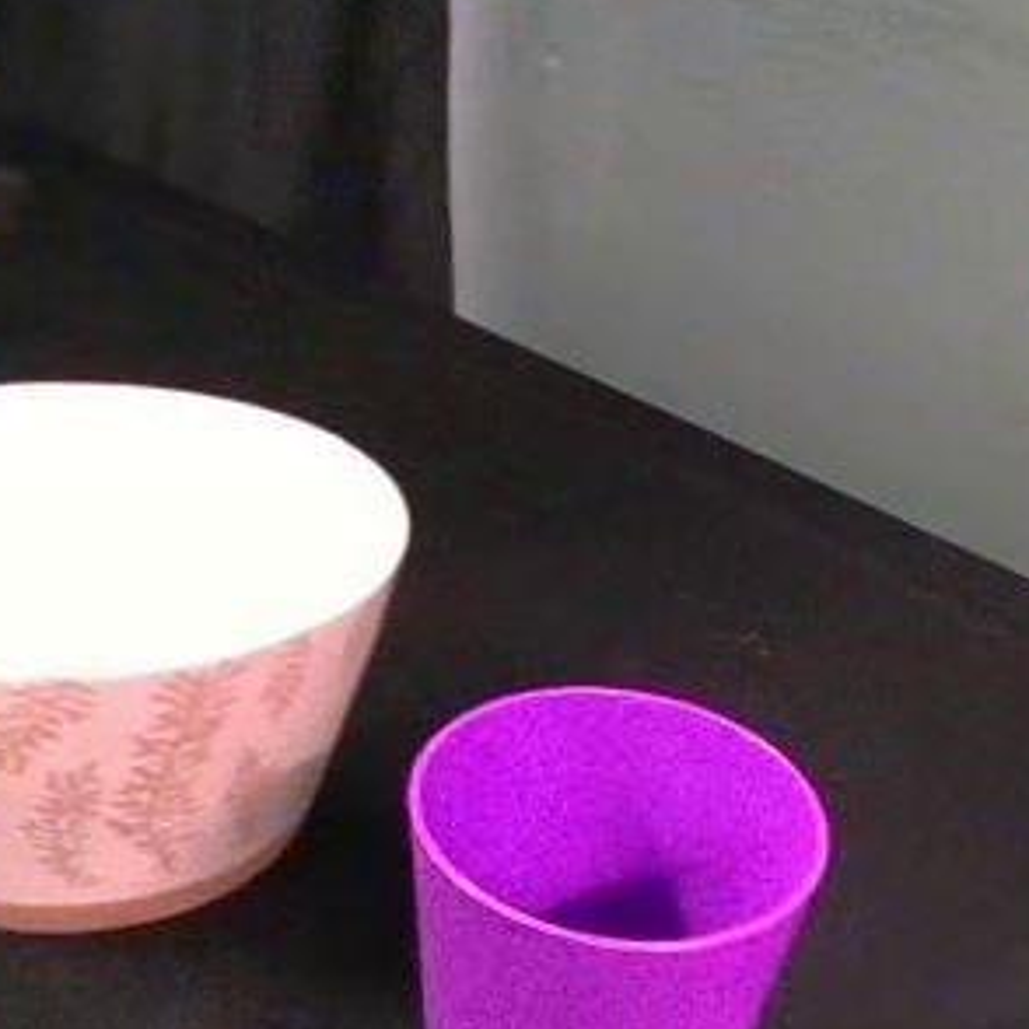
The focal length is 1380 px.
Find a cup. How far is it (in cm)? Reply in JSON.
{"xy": [614, 953], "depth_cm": 18.9}
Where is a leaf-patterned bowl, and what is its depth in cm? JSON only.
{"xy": [54, 638], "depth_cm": 33.7}
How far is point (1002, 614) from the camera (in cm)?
46.7
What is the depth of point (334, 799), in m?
0.328
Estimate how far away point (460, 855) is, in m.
0.237
